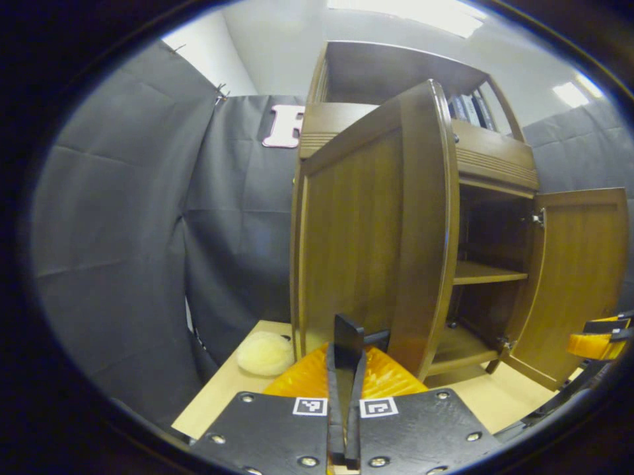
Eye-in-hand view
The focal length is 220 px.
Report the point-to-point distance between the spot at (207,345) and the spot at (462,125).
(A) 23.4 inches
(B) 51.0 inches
(B) 51.0 inches
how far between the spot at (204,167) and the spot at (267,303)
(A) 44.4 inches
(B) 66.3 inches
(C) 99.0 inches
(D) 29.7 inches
(D) 29.7 inches
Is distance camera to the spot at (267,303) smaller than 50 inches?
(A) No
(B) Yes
(B) Yes
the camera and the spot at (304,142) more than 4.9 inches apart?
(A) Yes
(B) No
(A) Yes
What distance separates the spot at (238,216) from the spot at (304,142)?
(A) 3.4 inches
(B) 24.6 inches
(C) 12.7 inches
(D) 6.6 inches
(B) 24.6 inches
